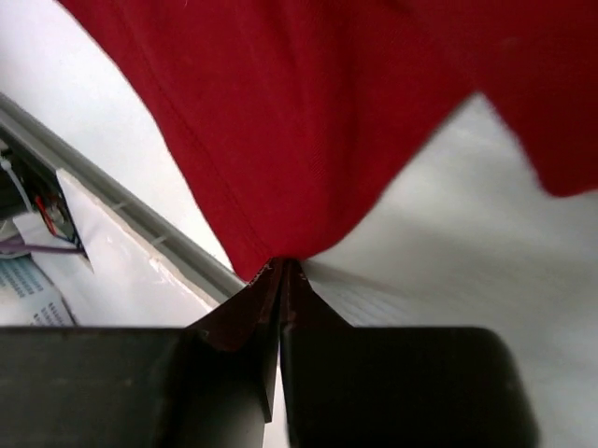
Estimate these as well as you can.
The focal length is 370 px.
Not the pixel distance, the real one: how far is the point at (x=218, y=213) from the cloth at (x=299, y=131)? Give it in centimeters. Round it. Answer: 7 cm
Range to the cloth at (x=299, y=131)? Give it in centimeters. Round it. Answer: 11 cm
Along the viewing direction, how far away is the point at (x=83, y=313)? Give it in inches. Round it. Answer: 24 in
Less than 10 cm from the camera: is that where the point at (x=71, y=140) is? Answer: No
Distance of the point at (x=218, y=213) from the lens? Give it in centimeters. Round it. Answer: 17 cm
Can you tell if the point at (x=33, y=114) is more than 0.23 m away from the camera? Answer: Yes
